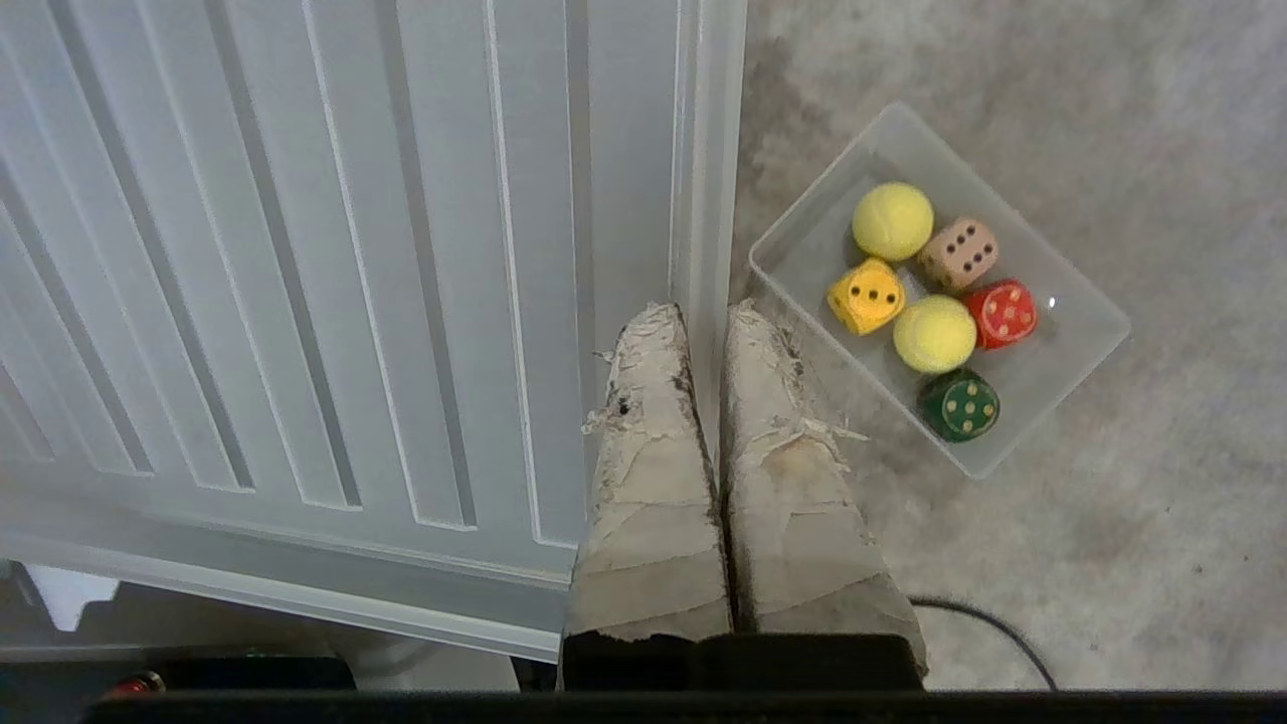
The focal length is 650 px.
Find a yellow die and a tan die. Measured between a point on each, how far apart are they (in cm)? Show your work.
Yellow die: at (865, 295), depth ≈ 52.6 cm
Tan die: at (959, 251), depth ≈ 52.4 cm
Difference in the image plane ≈ 8.4 cm
Depth difference = 52.6 - 52.4 = 0.2 cm
Total distance = sqrt(difference in the image plane^2 + depth difference^2) = sqrt(8.4^2 + 0.2^2) = 8.4 cm
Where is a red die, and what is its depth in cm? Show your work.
Location: (1000, 313)
Opposite edges: (992, 283), (1013, 343)
Apparent size = sqrt((1013 - 992)^2 + (343 - 283)^2) = 64 px
Real size ≈ 5.1 cm
Depth = focal length * real size / apparent size = 650 * 5.1 / 64 = 51.8 cm
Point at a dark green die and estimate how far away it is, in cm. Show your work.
Location: (957, 405)
Opposite edges: (922, 421), (996, 391)
Apparent size = sqrt((996 - 922)^2 + (421 - 391)^2) = 80 px
Real size ≈ 6.2 cm
Depth = focal length * real size / apparent size = 650 * 6.2 / 80 = 50.4 cm
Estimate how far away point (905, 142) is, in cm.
57.0
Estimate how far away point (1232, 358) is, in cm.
57.1
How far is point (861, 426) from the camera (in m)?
0.585
